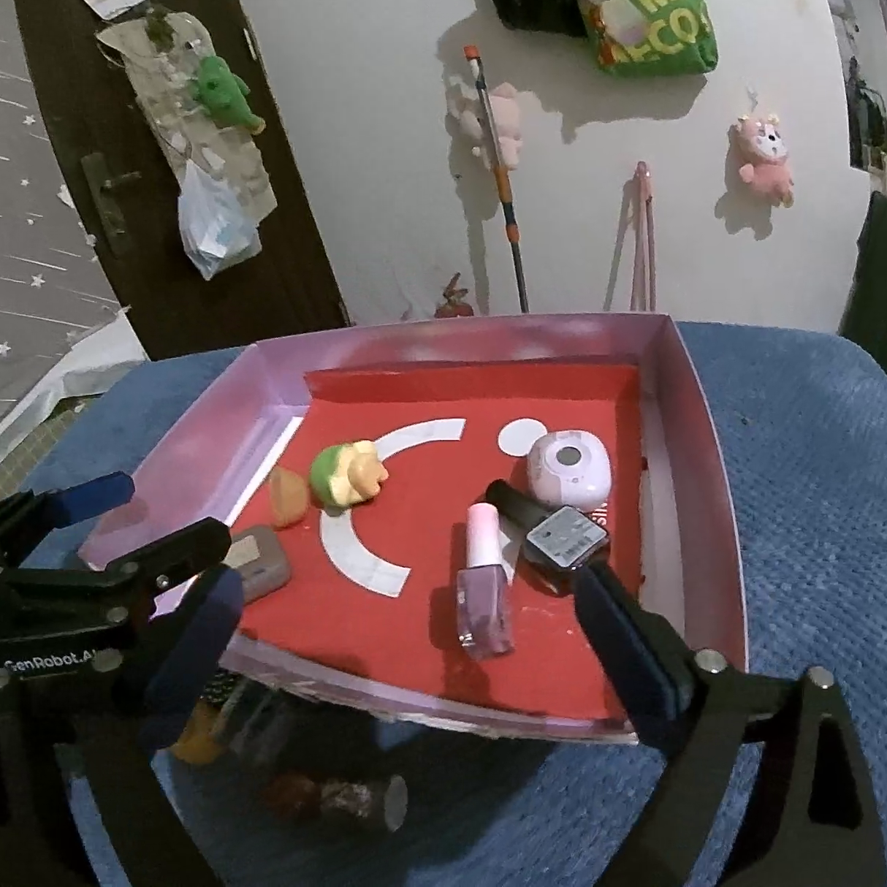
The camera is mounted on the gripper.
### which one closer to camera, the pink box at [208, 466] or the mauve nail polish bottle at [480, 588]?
The mauve nail polish bottle.

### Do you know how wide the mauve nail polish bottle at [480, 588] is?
Roughly 2.1 cm.

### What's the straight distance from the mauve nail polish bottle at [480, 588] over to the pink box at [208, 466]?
Roughly 22.6 cm.

